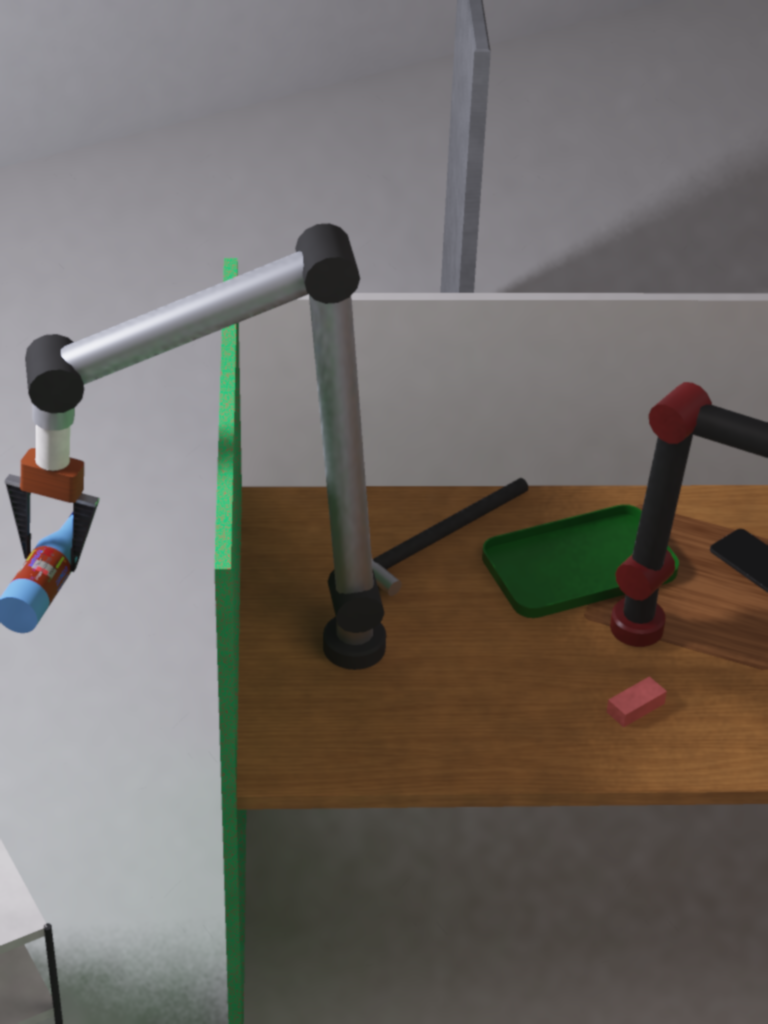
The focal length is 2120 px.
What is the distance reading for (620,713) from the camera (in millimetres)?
2977

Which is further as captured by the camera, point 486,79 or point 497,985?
point 486,79

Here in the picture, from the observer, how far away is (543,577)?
10.533ft

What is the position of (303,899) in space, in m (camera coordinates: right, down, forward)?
(-0.135, 0.649, 3.550)

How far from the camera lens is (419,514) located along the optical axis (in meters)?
3.317

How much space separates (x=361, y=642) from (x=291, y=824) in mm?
734

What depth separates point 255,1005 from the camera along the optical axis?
3386mm

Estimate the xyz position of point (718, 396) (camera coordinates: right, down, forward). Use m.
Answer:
(0.580, -0.200, 3.674)

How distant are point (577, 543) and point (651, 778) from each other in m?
0.484

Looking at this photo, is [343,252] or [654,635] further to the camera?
[654,635]

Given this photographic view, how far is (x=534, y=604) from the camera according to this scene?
3.165 metres

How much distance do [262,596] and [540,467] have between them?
2.564 feet

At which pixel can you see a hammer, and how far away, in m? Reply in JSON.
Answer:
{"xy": [440, 532], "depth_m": 3.255}

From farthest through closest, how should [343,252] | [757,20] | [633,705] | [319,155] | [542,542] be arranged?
1. [757,20]
2. [319,155]
3. [542,542]
4. [633,705]
5. [343,252]

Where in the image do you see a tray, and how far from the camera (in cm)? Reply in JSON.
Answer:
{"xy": [564, 560], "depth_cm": 324.1}

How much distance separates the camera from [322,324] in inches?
104.99

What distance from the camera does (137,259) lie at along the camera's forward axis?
496.1cm

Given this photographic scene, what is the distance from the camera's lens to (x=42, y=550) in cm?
284.9

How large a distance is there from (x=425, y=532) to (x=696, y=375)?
67.1 cm
